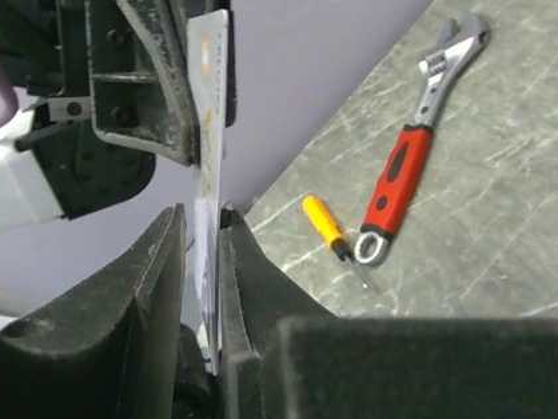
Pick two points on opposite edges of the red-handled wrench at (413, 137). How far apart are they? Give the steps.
Actual span ≈ 25.3 cm
Endpoints: (357, 259), (471, 12)
Span in pixels = sqrt((471 - 357)^2 + (259 - 12)^2) = 272 px
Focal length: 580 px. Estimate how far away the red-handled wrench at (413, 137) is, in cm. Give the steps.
Distance = focal length * actual span / span in pixels = 580 * 25.3 / 272 = 53.9 cm
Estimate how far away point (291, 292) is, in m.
0.088
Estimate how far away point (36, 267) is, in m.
0.757
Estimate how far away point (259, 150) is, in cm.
71.8
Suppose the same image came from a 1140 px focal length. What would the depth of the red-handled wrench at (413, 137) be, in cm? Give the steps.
Distance = focal length * actual span / span in pixels = 1140 * 25.3 / 272 = 106.0 cm
